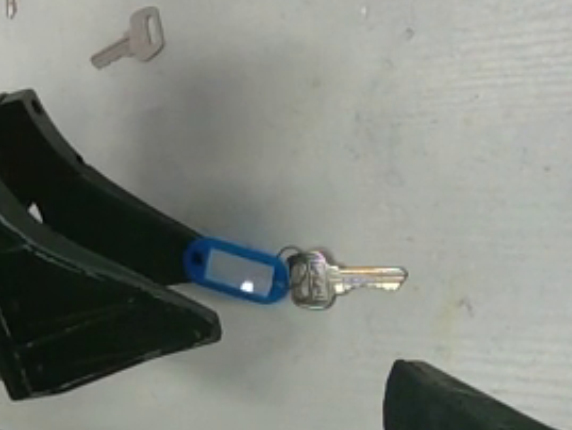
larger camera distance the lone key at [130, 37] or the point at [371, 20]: The lone key at [130, 37]
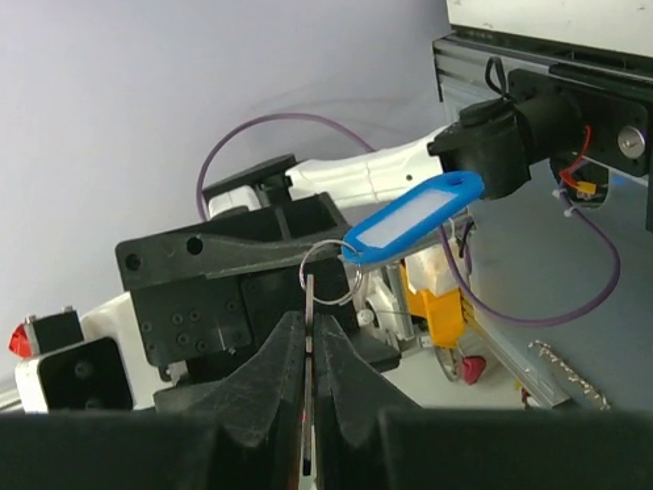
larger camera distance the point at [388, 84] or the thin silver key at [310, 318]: The point at [388, 84]
